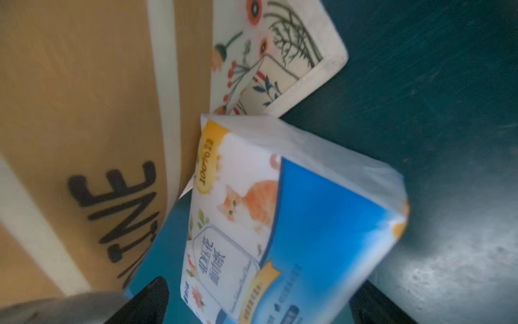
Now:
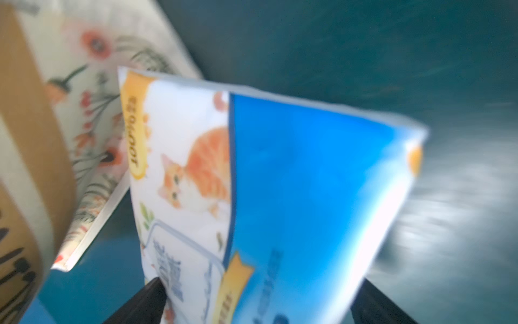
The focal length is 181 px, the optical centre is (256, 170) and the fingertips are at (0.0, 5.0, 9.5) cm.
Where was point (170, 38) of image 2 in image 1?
[319, 6]
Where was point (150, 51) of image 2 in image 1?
[291, 20]
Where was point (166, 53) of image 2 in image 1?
[305, 23]
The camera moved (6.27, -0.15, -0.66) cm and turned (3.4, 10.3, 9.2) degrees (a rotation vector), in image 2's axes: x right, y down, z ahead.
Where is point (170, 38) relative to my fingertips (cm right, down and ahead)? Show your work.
In image 1: (319, 6)
Lens distortion: small
Without the rotation = (319, 6) rotated by (-3.4, -10.3, -9.2) degrees = (259, 24)
Parallax in x = 259 − 170 = 89 px
Pixels from centre = 259 − 256 = 3 px
Depth = (focal length × move right − pixels from centre × move ahead) / parallax = (181 × 6.27 − 3 × (-0.66)) / 89 = (1134.87 − (-1.98)) / 89 = 1136.85 / 89 = 12.8 cm
Right of the camera ≈ -6.0 cm
Down from the camera ≈ -8.8 cm
Offset = (right, down, depth) − fingertips = (-6.0, -8.8, 12.8) − (0.0, 5.0, 9.5) = (-6.0, -13.8, 3.3) cm
Between the fingers? no
